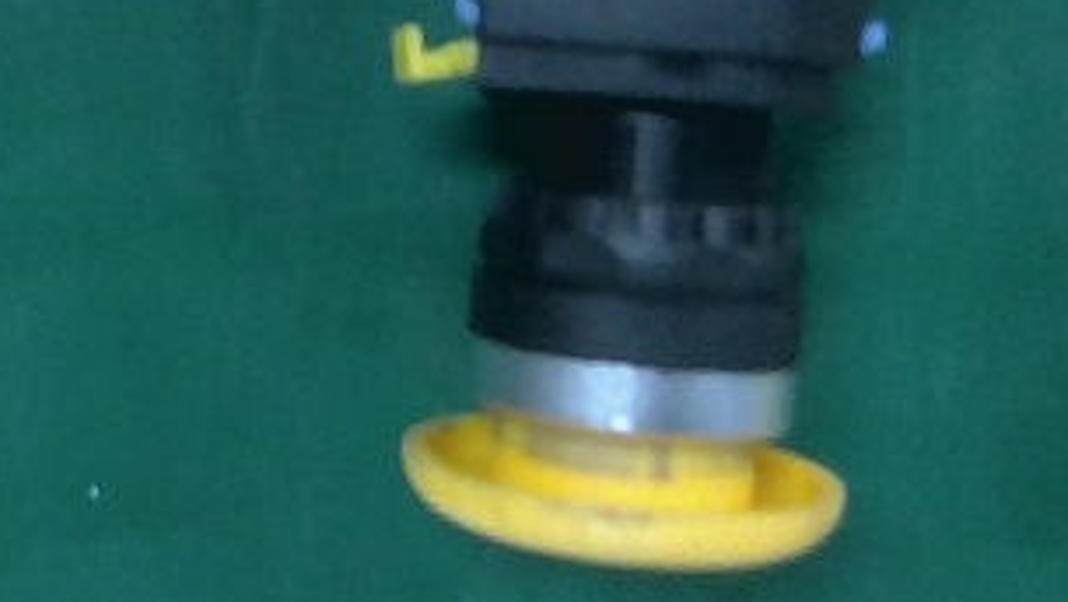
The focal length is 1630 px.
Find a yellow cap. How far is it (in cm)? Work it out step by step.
Position in the image: (618, 498)
Edges: (408, 472), (839, 521)
Apparent size = √((839 - 408)² + (521 - 472)²) = 434 px
Physical size ≈ 3.9 cm
Distance = focal length × physical size / apparent size = 1630 × 3.9 / 434 = 14.6 cm
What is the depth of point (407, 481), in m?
0.159
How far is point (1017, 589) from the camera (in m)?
0.161
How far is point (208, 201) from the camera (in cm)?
15.7
